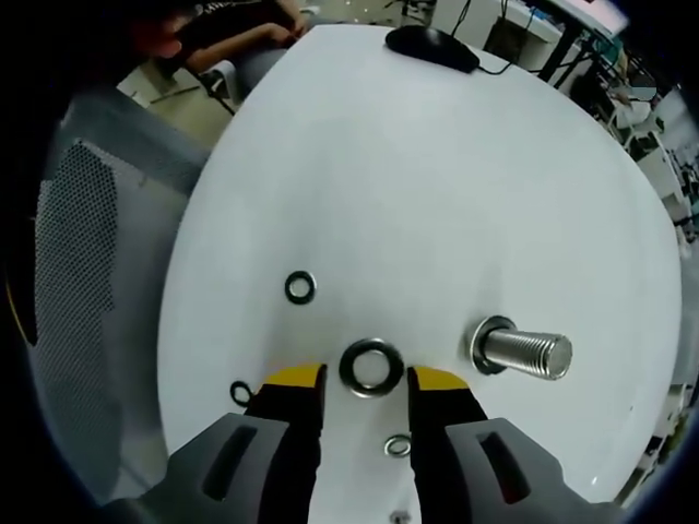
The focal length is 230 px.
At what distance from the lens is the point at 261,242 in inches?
5.41

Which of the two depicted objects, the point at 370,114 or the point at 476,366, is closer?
the point at 476,366

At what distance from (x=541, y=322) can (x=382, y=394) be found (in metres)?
0.12

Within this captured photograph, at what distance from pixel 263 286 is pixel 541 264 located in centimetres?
19.2

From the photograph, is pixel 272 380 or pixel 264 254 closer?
pixel 272 380

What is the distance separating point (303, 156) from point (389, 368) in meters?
0.15

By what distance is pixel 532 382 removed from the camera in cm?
11.7

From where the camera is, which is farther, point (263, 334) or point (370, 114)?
point (370, 114)

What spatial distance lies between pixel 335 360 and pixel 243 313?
2.52 inches

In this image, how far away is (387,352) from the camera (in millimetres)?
125

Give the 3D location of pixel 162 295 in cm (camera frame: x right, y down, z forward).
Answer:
(-16.0, 2.3, 13.8)

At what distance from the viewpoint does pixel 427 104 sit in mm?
158

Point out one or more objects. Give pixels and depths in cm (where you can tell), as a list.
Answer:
- black mouse [433, 46]
- large washer [372, 367]: 12.3 cm
- large upright bolt [524, 350]: 7.4 cm
- mesh chair [98, 219]

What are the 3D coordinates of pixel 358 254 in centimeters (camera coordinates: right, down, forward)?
(0.0, -0.7, 13.5)

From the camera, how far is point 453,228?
137 mm

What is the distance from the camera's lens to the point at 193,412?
0.12m

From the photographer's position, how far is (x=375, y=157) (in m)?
0.15

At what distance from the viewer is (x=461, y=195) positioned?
14.1cm
